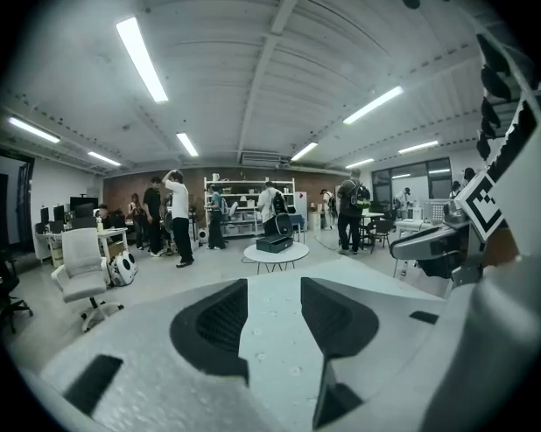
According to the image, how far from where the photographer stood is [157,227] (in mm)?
2505

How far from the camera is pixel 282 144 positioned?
3707 mm

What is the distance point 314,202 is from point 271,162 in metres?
2.48

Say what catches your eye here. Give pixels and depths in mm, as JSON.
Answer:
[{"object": "cloth", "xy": [275, 316], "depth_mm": 362}]

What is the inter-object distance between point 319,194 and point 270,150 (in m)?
2.81

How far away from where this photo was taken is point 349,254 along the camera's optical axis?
2.37 meters

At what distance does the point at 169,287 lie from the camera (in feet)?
4.63

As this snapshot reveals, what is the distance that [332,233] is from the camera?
14.361 ft

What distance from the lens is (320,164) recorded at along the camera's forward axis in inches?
210.06

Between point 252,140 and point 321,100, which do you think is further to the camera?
point 252,140

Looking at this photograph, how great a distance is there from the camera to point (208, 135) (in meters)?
2.84

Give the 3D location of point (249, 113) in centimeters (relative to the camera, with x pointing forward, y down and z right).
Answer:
(201.0, -185.5, -39.3)

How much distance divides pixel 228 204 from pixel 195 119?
262.4 centimetres

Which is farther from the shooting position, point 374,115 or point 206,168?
point 206,168

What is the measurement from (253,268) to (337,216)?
164.65 inches

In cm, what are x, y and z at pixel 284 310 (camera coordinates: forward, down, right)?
(38.2, 31.6, 4.7)

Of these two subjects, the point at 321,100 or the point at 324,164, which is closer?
the point at 321,100

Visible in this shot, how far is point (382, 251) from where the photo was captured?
2272 mm
